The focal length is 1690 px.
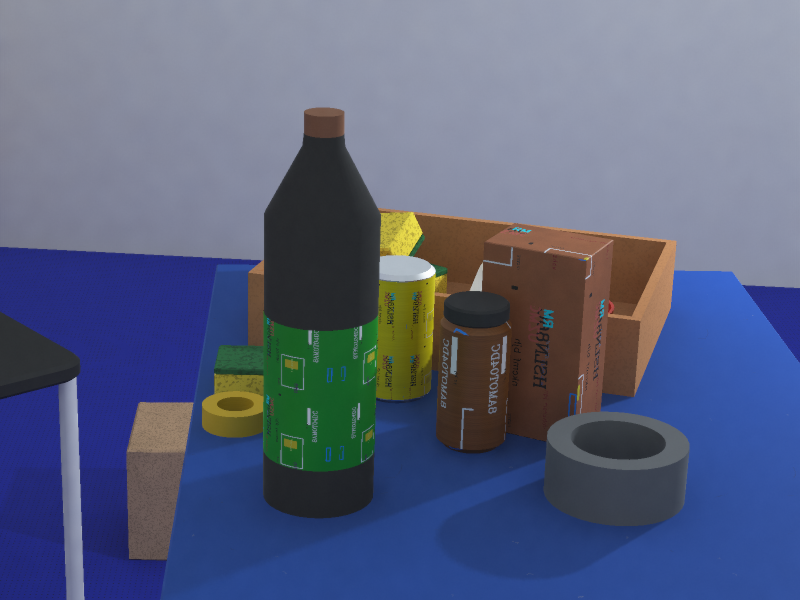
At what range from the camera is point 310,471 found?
129.6cm

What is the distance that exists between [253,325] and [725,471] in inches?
19.32

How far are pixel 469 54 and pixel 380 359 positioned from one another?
290.3 centimetres

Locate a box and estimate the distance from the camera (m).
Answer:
(551, 321), 1.423 m

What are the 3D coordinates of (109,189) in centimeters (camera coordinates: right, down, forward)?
(-77.6, -29.5, 451.7)

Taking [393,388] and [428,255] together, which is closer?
[393,388]

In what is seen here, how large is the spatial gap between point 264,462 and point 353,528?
9.1cm

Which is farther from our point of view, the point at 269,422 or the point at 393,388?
the point at 393,388

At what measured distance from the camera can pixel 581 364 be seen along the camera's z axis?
1427mm

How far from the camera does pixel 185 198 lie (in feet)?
14.798

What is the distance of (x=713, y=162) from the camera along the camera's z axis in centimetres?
437.6

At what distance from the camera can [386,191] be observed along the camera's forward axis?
4.465 m

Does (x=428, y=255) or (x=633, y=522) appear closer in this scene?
(x=633, y=522)

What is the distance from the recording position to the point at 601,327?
1.459 metres

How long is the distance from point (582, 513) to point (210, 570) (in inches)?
11.67

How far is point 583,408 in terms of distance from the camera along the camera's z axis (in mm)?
1454

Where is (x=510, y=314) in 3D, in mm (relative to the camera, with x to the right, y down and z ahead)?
(94, 12, 1438)

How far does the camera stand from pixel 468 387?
1.405m
